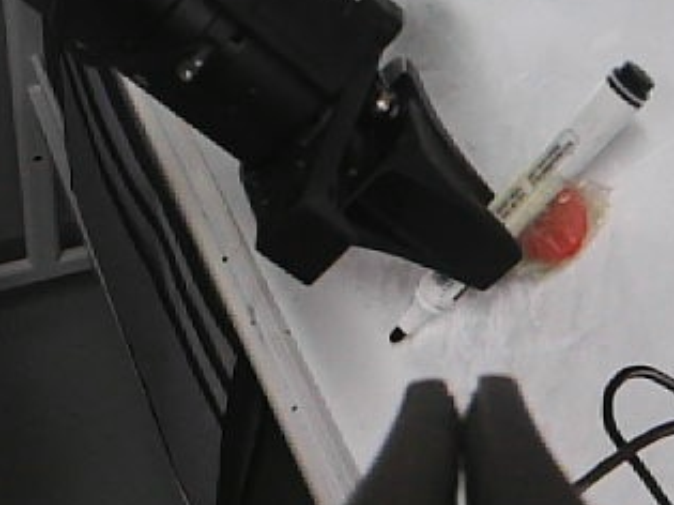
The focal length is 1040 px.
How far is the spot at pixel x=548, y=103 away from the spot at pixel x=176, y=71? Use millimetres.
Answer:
142
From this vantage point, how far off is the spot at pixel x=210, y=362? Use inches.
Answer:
25.3
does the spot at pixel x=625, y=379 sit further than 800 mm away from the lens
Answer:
no
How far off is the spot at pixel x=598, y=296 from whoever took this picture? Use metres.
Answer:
0.347
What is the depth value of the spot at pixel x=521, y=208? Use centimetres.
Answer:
35.0
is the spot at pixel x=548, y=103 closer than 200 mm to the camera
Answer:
no
